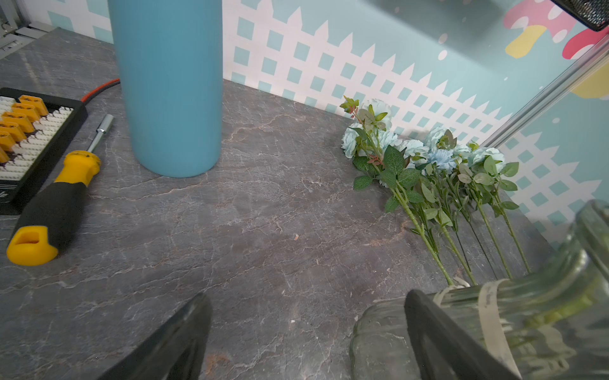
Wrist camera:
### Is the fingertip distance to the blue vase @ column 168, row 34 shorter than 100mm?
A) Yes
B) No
B)

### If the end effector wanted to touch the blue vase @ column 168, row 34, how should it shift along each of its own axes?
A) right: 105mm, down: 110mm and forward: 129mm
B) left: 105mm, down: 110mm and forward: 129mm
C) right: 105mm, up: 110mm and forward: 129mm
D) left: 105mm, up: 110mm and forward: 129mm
D)

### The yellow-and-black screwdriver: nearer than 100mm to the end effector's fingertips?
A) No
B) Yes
A)

